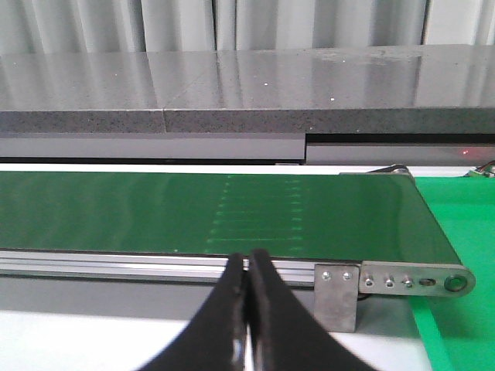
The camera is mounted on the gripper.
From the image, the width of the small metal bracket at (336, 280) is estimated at 3.2 cm.
